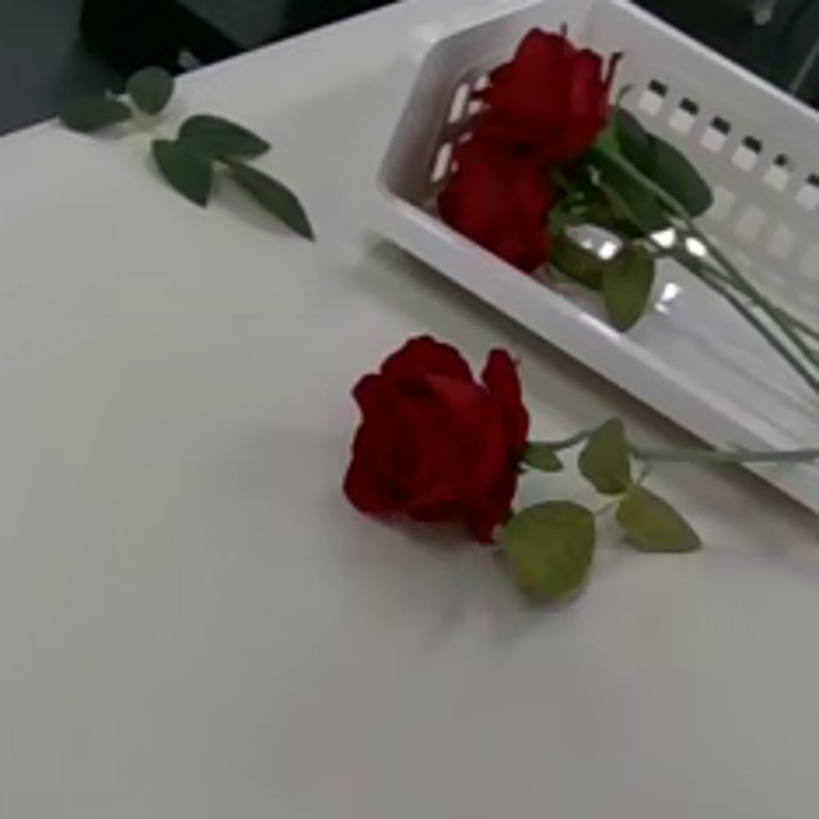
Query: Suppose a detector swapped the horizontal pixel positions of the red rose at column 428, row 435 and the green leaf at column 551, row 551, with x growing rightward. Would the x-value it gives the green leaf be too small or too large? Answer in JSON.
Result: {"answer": "too small"}
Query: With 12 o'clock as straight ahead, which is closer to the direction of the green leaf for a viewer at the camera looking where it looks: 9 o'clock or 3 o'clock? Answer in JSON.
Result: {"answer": "3 o'clock"}
